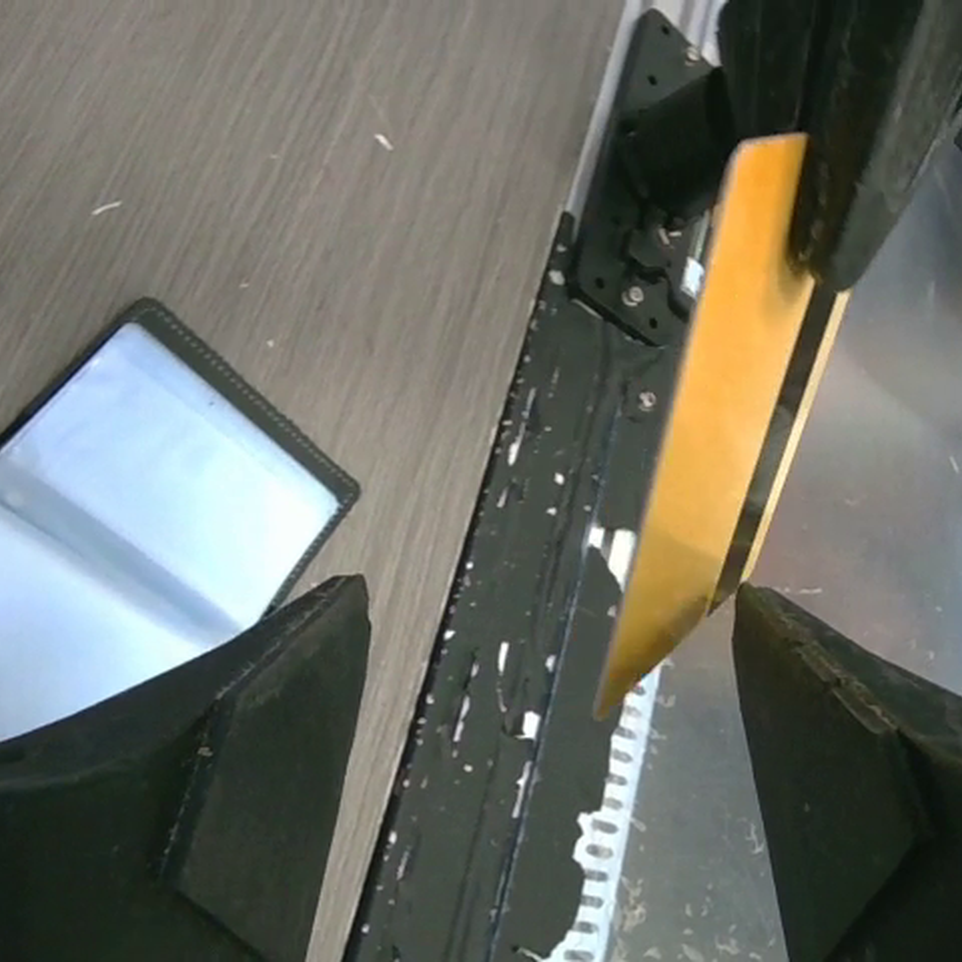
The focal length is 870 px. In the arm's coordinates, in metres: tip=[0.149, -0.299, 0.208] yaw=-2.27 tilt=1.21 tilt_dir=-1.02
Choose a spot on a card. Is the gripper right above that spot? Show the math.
Card: pixel (724, 401)
Going straight down, the gripper lands at: (542, 590)
Gap right in the picture ≈ -0.009 m (as if seen from straight overhead; perspective puts the point's pixel right of the landing spot)
Gap up in the picture ≈ 0.020 m
Picture right, in the arm's axes = (cos(yaw), sin(yaw)) = (cos(-2.27), sin(-2.27)) = (-0.644, -0.765)
Picture up, in the arm's axes = (-sin(yaw), cos(yaw)) = (0.765, -0.644)
Move = gap right * picture right + gap up * picture up = -0.009 * (-0.644, -0.765) + 0.020 * (0.765, -0.644) = (0.021, -0.006) m
New position = tip + move = (0.149, -0.299) + (0.021, -0.006) = (0.170, -0.305) m
Distance to move = sqrt(0.021^2 + (-0.006)^2) = 0.022 m
Lined up (within 0.02 m)? 0.022 >= 0.02, so no
